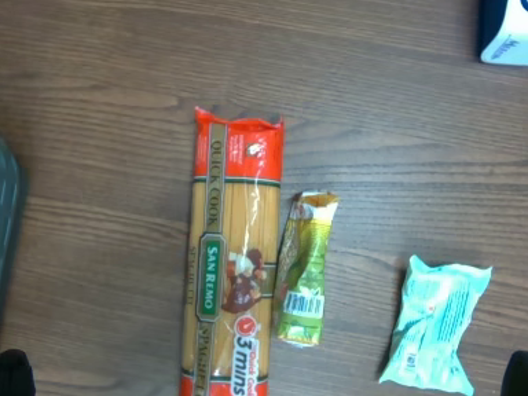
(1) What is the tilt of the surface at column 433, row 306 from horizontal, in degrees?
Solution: 7 deg
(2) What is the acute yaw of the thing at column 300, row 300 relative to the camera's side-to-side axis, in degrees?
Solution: 82 deg
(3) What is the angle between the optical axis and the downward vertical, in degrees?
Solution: 5 deg
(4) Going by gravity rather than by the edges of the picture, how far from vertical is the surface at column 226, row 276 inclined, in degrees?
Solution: 82 deg
